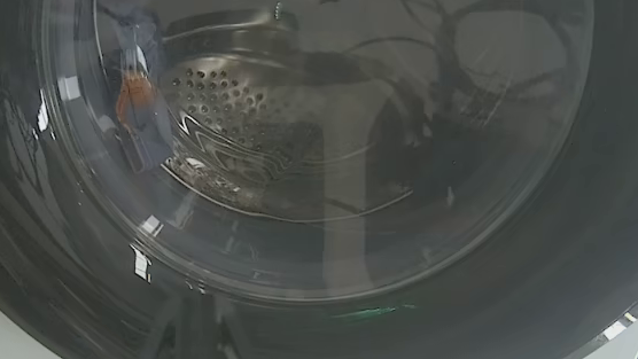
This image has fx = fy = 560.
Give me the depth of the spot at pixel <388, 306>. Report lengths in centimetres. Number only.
36.1

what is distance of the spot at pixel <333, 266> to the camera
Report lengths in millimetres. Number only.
367

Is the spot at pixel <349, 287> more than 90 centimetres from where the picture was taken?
no

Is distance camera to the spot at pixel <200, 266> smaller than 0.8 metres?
yes

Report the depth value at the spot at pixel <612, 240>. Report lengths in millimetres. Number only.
329

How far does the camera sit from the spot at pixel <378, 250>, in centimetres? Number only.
36.2

